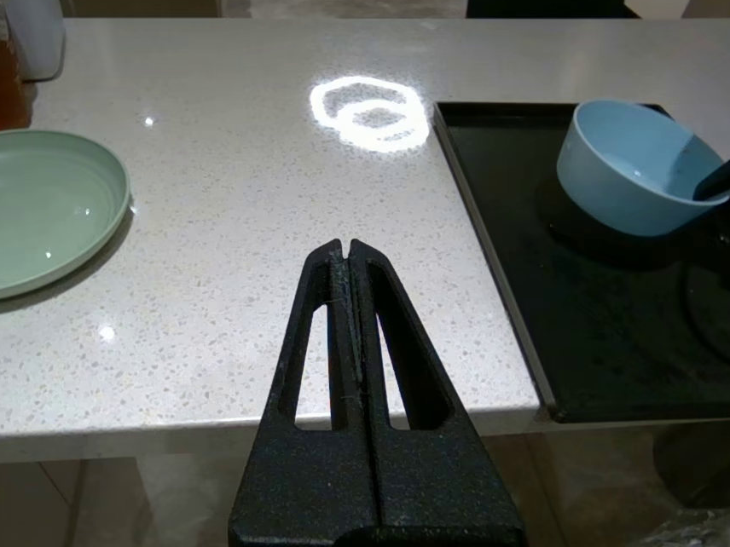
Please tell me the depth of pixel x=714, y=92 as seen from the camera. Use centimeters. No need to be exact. That's 72 centimeters.
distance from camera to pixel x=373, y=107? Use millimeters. It's 611 millimeters away.
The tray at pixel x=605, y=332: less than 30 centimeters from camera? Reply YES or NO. NO
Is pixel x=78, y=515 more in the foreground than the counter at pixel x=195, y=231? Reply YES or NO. NO
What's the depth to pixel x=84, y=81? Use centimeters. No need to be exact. About 60 centimeters from the camera.
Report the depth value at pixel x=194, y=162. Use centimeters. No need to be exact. Somewhere near 51 centimeters.
